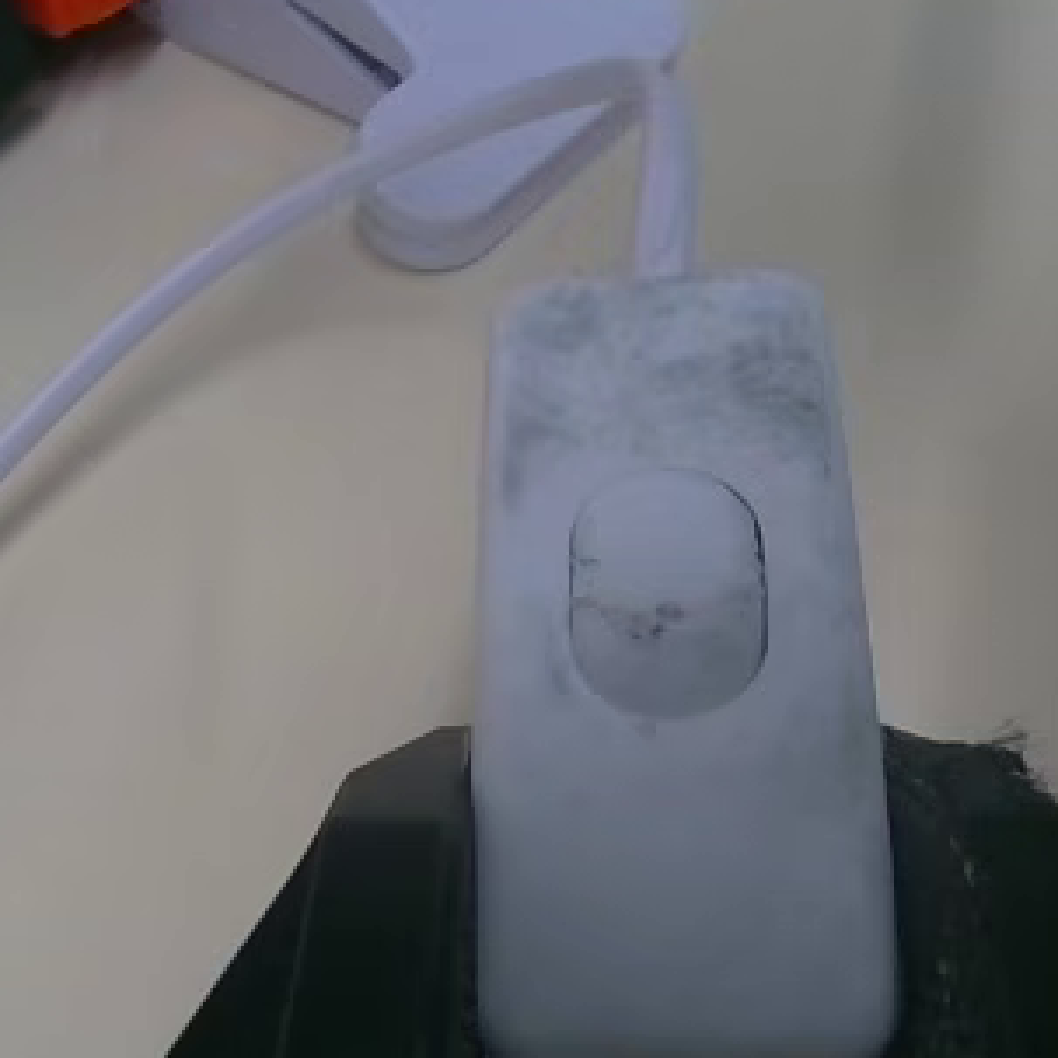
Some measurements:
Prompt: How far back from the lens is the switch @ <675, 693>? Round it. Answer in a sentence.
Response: The switch @ <675, 693> lies at roughly 8 cm from the camera.

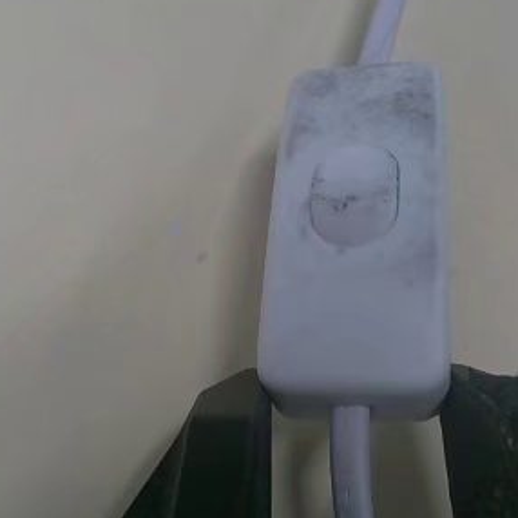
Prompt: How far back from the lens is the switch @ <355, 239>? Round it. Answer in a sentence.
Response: The switch @ <355, 239> lies at roughly 9 cm from the camera.

